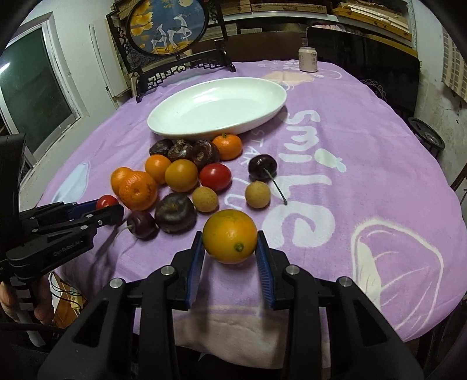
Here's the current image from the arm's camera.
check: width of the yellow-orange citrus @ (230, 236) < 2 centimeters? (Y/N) N
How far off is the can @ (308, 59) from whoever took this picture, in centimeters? 43.1 centimeters
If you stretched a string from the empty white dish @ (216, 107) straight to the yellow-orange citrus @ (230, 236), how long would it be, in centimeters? 29.9 centimeters
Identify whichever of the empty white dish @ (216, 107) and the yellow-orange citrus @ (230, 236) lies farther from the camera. the empty white dish
